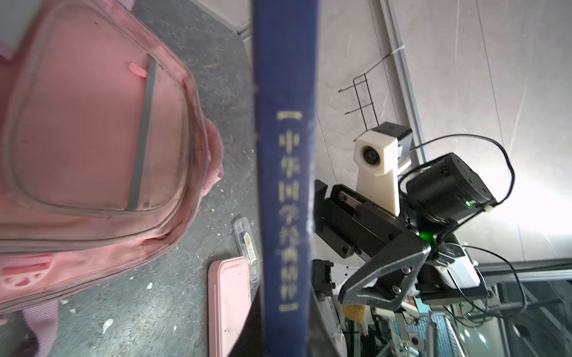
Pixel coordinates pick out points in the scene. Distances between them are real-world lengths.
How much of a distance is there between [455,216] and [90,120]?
400 mm

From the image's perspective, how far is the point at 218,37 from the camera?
59.4 centimetres

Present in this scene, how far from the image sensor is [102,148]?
7.99 inches

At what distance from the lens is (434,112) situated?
623mm

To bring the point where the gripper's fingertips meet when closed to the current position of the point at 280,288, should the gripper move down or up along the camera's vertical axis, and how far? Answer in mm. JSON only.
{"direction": "up", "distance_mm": 24}

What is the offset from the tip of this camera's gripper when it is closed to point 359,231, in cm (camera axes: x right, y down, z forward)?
(7.9, 0.9, 11.8)

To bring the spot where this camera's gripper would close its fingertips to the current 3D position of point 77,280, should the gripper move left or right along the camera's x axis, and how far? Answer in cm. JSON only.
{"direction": "left", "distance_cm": 19.8}

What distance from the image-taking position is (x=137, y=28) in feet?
0.99

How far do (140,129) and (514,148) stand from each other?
2.997 feet

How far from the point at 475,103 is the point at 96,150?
857 mm

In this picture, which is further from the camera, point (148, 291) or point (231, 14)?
point (231, 14)

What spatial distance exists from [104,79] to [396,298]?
360mm

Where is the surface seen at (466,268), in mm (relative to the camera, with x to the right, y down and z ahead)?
(336, 167, 371)

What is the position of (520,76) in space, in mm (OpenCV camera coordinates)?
(641, -244, 544)

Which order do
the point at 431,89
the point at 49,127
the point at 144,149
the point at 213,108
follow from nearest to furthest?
the point at 49,127 < the point at 144,149 < the point at 213,108 < the point at 431,89

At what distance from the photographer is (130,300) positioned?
247mm

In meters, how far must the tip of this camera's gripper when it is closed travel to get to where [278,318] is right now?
0.05

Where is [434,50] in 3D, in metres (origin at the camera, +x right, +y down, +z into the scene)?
(0.442, -0.336, 0.590)

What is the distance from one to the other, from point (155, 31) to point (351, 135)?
2.028 ft

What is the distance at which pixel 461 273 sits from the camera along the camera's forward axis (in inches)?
14.90

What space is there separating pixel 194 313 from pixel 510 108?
2.964 feet

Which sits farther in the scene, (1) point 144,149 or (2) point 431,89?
(2) point 431,89

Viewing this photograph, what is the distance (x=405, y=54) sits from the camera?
615mm

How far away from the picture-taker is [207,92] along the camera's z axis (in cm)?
48.3

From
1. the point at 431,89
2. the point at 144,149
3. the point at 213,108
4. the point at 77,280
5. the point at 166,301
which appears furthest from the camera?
the point at 431,89

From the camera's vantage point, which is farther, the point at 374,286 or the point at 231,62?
the point at 231,62

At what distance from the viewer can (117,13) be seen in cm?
28.5
